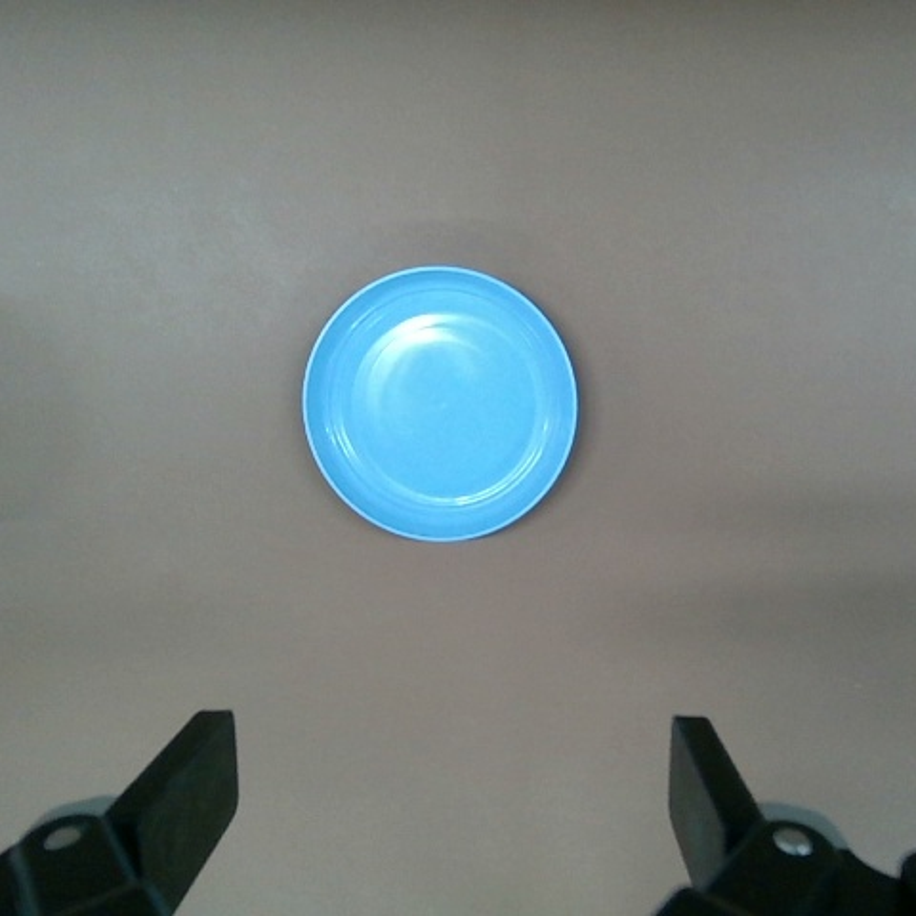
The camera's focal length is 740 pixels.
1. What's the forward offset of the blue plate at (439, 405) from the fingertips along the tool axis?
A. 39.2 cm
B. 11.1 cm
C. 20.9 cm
A
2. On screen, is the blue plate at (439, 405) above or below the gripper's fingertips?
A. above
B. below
A
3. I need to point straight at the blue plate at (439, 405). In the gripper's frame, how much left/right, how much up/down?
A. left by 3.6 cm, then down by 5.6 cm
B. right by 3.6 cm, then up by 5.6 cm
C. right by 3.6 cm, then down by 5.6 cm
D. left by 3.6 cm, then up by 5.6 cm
D
